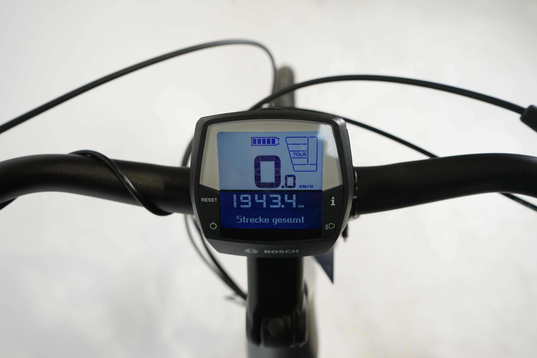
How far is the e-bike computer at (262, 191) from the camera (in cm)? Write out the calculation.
Edges: (190, 182), (352, 182)
Physical span ~ 9.8 cm
Span in the image = 352 - 190 = 162 px
Focal length ~ 420 px
Depth = focal length * physical span / span in the image = 420 * 9.8 / 162 = 25.4 cm
